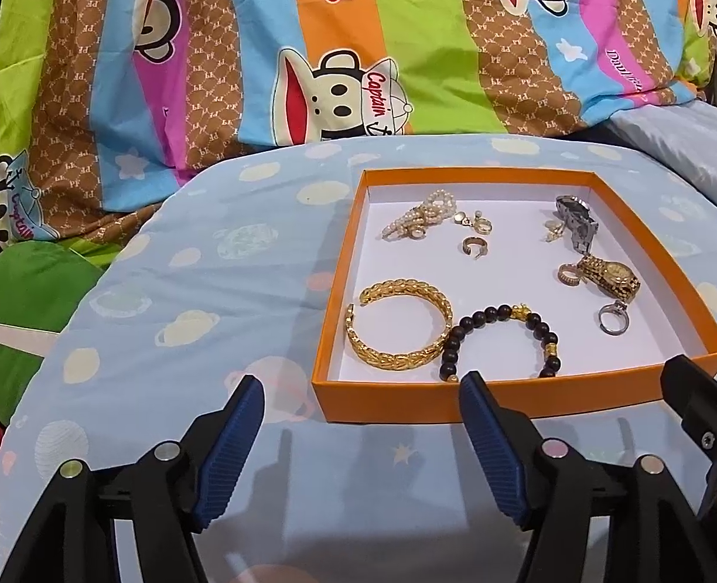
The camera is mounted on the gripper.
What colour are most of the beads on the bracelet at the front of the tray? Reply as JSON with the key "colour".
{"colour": "black"}
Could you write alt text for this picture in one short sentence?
A shallow tray of jewellery and watches sits on planet-patterned fabric in front of a colourful cartoon monkey cover.
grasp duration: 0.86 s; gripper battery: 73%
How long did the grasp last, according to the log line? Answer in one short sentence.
The grasp lasted 0.86 s.
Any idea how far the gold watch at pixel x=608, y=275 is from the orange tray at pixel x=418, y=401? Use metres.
0.148 m
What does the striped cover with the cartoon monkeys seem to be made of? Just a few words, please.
Printed fabric
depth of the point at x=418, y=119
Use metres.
0.496 m
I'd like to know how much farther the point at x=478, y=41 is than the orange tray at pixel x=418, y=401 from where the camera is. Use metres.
0.321 m
